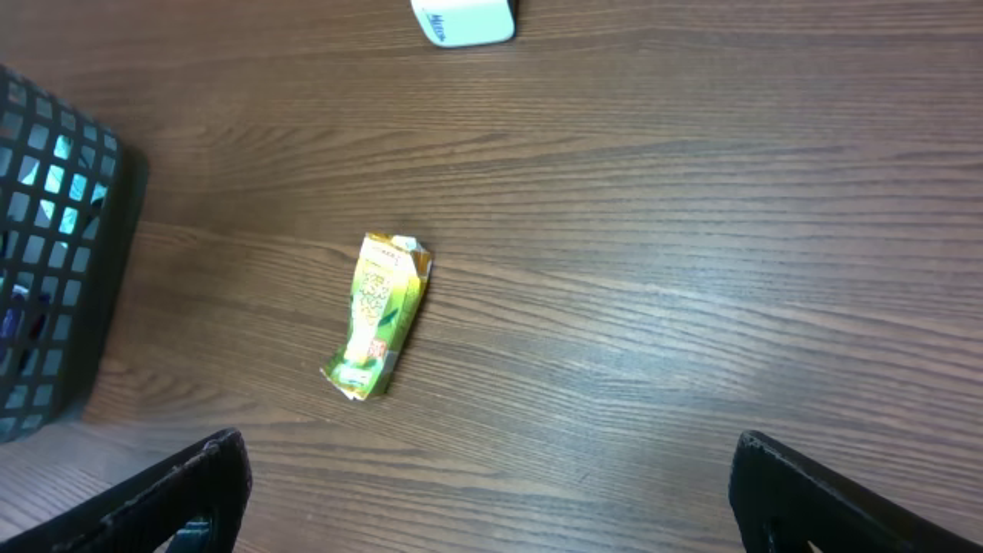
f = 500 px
Q1. Measure the width of the packet at pixel column 393, row 258 from the image.
A1. around 5.0 cm

Q2. What would the packet at pixel column 393, row 258 measure tip to tip?
A2. around 14.0 cm

Q3. Next, the distance between the basket at pixel column 72, row 177 and the packet at pixel column 393, row 258.
A3. around 37.7 cm

